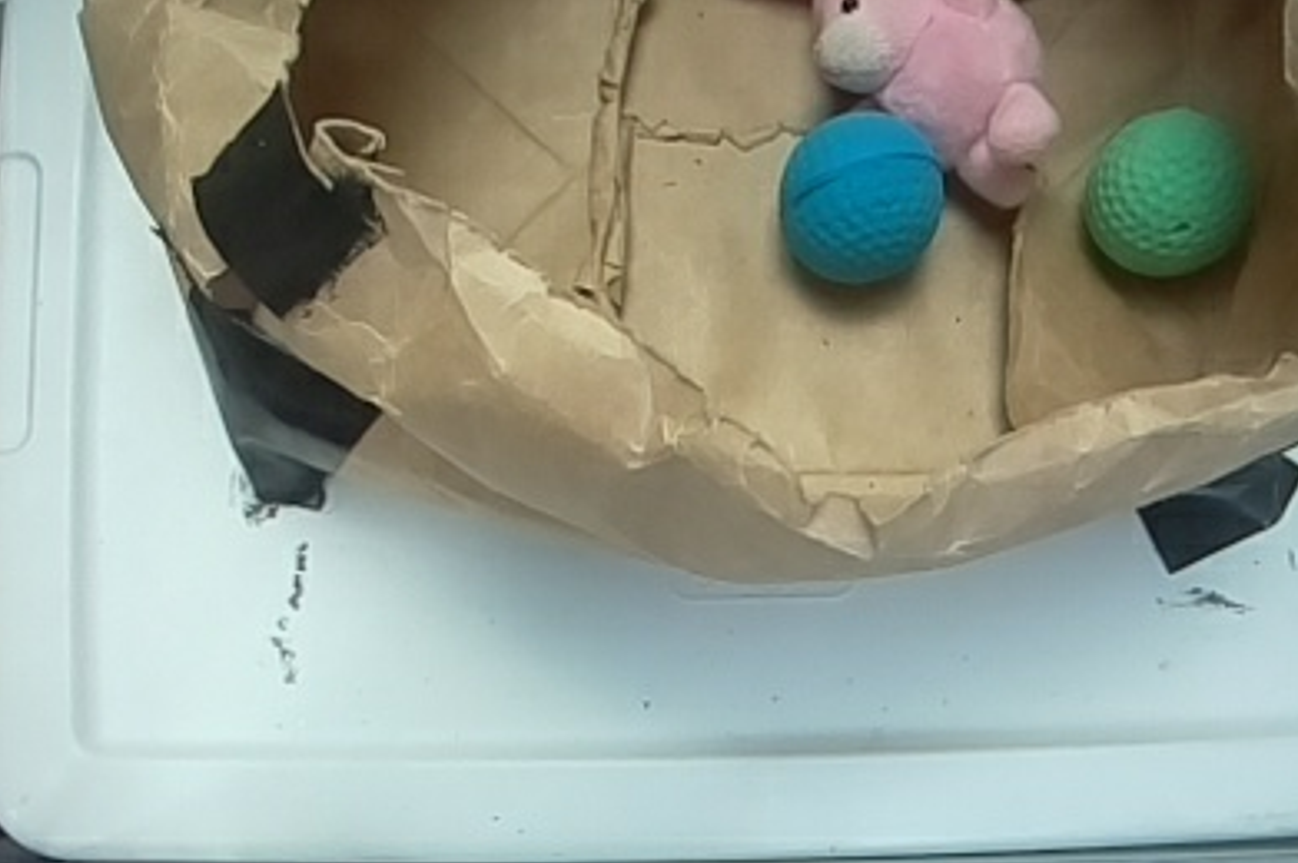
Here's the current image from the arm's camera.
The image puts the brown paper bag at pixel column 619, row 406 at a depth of 16.2 centimetres.
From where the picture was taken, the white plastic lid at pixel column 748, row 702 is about 27.9 centimetres away.
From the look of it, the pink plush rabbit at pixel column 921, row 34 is 26.1 centimetres from the camera.
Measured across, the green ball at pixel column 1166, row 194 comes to 3.8 centimetres.
